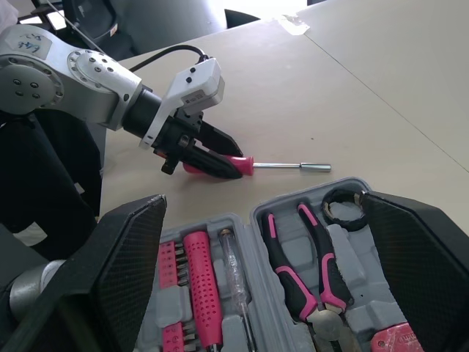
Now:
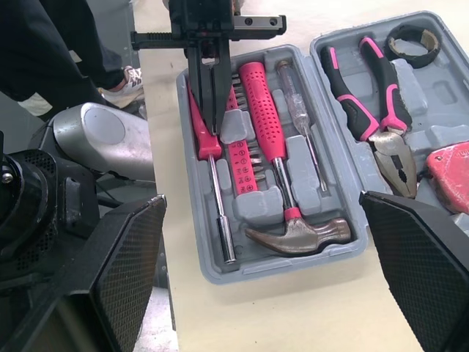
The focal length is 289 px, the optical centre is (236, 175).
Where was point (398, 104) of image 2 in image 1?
[334, 277]
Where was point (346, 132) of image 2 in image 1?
[284, 311]
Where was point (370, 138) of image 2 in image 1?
[308, 318]
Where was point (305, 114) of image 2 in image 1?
[243, 290]
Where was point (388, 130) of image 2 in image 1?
[326, 307]
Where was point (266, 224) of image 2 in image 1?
out of view
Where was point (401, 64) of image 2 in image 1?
[336, 230]
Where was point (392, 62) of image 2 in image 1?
[327, 229]
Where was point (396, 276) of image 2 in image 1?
on the gripper
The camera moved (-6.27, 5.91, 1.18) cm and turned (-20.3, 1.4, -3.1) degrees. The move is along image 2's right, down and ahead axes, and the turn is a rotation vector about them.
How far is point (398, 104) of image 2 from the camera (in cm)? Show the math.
In image 1: (334, 277)
Lens distortion: small
With the camera's turn undone = (334, 277) rotated by (20.3, -1.4, 3.1) degrees = (318, 175)
Shift in x = 318 - 398 = -80 px
Pixels from centre = 318 - 236 = 82 px
Depth = (focal length * move right - pixels from centre * move ahead) / shift = (289 * (-6.27) - 82 * 1.18) / (-80) = (-1812.03 - 96.76) / (-80) = -1908.79 / (-80) = 23.9 cm
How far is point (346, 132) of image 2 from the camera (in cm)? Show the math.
In image 1: (284, 311)
Lens distortion: small
With the camera's turn undone = (284, 311) rotated by (20.3, -1.4, 3.1) degrees = (269, 201)
Shift in x = 269 - 346 = -77 px
Pixels from centre = 269 - 236 = 33 px
Depth = (focal length * move right - pixels from centre * move ahead) / shift = (289 * (-6.27) - 33 * 1.18) / (-77) = (-1812.03 - 38.94) / (-77) = -1850.97 / (-77) = 24.0 cm
